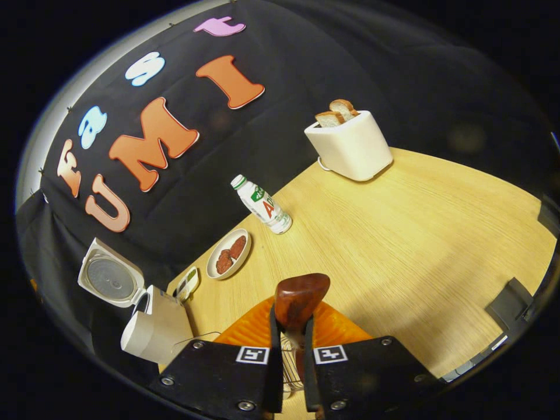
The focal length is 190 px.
farther object (the surface at (230, 170) | the surface at (226, 119)): the surface at (230, 170)
depth at the surface at (171, 92): 19.2 inches
measured distance the surface at (338, 87) to the surface at (204, 98): 20.6 inches
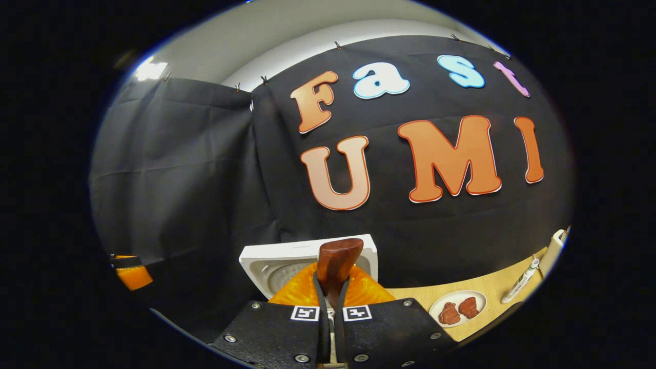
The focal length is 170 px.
farther object (the surface at (314, 130) | the surface at (260, 259)): the surface at (314, 130)
depth at the surface at (444, 274): 18.7 inches
measured distance the surface at (444, 274) to the surface at (314, 130): 36.6 inches
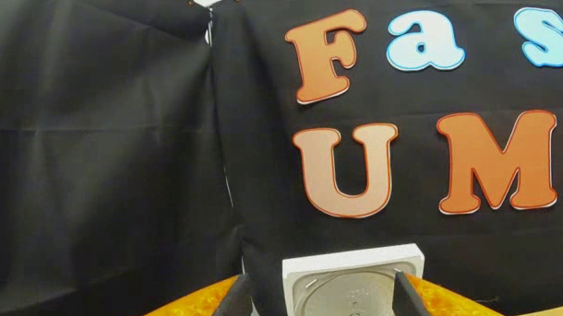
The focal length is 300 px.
depth at the surface at (321, 166): 34.2 inches
measured distance the surface at (517, 241) to the surface at (444, 231): 9.0 inches
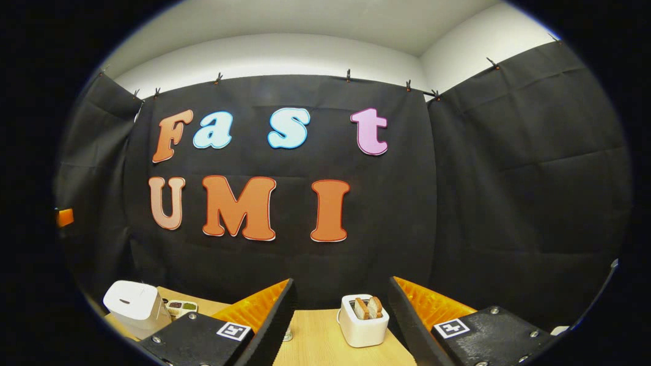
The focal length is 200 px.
depth at the surface at (491, 274): 19.0 inches
measured distance the surface at (214, 165) to the surface at (491, 274): 52.4 inches
